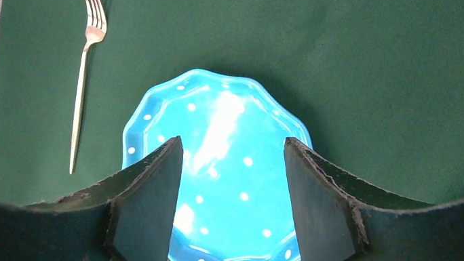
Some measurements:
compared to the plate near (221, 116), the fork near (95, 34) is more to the left in this shot.
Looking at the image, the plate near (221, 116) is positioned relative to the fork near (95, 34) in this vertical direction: down.
